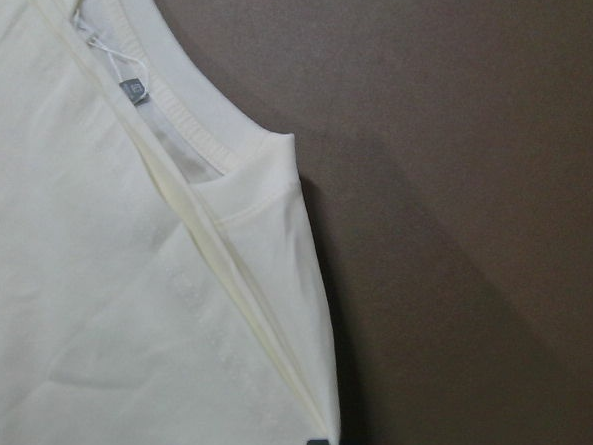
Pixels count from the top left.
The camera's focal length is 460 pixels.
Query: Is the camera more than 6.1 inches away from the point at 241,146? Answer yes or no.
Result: Yes
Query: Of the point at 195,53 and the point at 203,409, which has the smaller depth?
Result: The point at 203,409
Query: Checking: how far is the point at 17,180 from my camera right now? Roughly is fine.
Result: 10 inches
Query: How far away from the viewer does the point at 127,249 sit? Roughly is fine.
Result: 9 inches
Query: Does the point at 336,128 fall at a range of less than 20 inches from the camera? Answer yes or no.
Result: Yes
